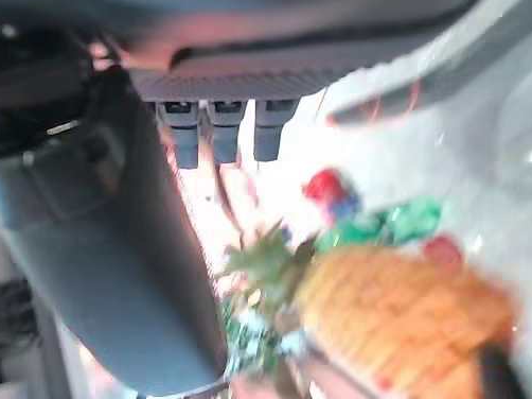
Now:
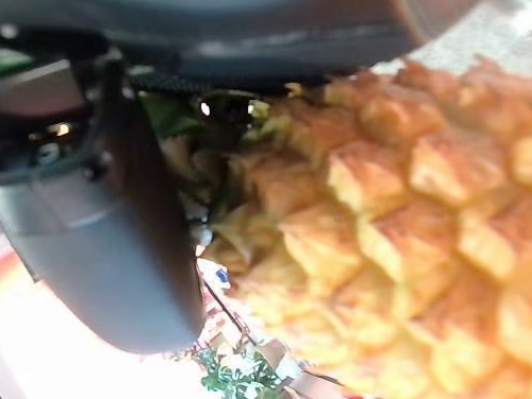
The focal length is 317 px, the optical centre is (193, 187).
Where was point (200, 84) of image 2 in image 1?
moved
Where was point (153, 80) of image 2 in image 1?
moved
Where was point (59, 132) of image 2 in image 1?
moved
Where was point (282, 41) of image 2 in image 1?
moved
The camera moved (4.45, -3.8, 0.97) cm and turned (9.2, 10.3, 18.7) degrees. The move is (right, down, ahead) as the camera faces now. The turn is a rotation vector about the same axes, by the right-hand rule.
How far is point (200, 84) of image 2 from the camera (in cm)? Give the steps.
In image 1: it moved, so can't triangulate
Estimated depth ≈ 6.6 cm
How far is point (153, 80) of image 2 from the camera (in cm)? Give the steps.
In image 1: it moved, so can't triangulate
Estimated depth ≈ 6.3 cm
